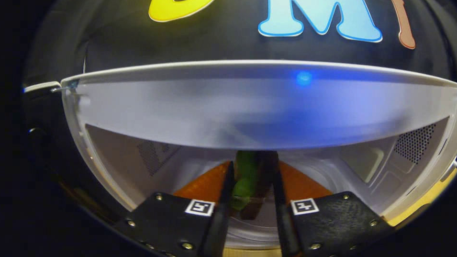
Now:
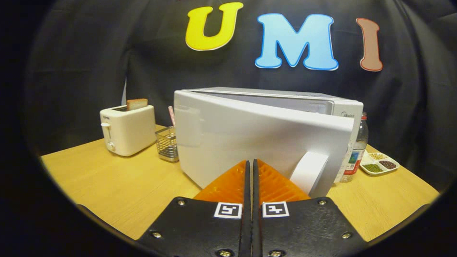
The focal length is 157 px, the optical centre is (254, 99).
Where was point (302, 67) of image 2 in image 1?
[336, 35]
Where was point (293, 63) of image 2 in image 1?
[321, 29]
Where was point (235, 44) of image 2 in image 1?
[222, 9]
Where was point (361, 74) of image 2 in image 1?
[399, 52]
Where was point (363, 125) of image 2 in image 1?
out of view
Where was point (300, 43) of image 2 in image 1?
[327, 3]
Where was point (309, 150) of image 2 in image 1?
out of view
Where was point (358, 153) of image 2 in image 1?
out of view
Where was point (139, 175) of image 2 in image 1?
out of view
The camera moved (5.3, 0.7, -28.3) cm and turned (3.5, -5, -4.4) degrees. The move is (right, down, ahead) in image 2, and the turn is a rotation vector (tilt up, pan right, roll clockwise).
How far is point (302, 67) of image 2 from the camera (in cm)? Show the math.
Same point in image 1: (336, 35)
Lens distortion: too large to triangulate
Estimated depth ≈ 59.9 cm
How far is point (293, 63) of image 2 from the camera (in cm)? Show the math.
Same point in image 1: (321, 29)
Lens distortion: too large to triangulate
Estimated depth ≈ 60.6 cm
